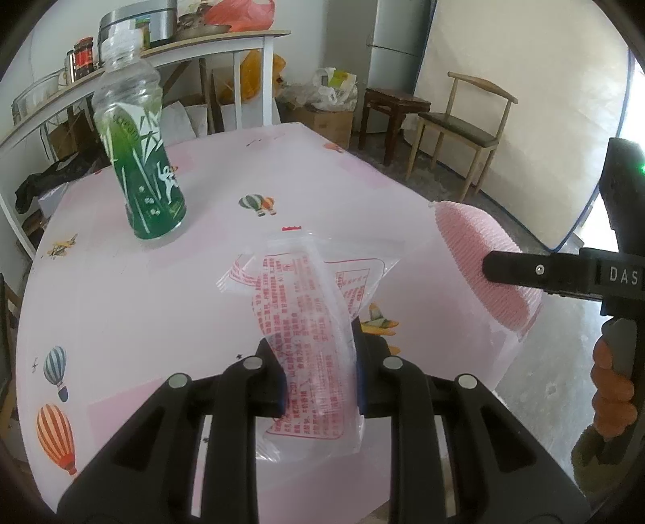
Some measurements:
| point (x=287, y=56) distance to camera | 1.52 meters |
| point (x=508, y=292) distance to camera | 0.11 meters |
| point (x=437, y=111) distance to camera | 1.40 meters |
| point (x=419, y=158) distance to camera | 1.58 meters |
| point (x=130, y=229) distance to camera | 0.24 meters |
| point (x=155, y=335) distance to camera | 0.16 meters |
